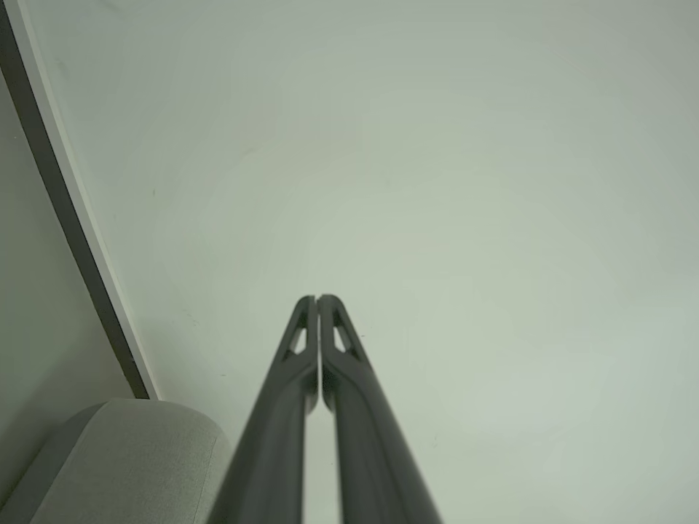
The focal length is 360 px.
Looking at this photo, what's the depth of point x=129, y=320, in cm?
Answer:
75.0 centimeters.
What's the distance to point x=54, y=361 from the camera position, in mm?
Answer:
Approximately 602 millimeters.
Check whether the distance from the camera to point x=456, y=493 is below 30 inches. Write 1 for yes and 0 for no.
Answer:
0
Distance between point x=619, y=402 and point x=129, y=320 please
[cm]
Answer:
They're about 123.2 centimeters apart.
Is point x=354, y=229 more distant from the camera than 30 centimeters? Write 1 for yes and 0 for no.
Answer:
1
